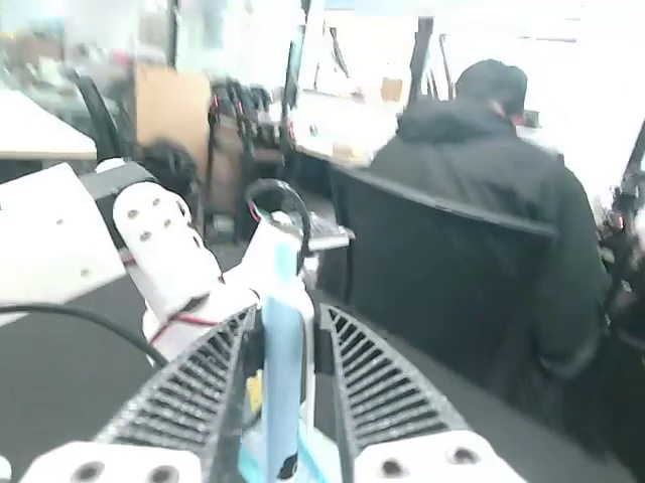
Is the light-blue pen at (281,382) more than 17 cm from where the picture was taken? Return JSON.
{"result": false}
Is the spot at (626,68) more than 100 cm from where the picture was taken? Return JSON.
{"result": true}
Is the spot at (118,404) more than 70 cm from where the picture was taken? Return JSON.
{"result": false}
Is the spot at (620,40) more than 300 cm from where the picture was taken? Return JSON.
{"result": false}
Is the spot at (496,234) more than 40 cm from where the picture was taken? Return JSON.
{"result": true}
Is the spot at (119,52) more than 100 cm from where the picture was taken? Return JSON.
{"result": true}
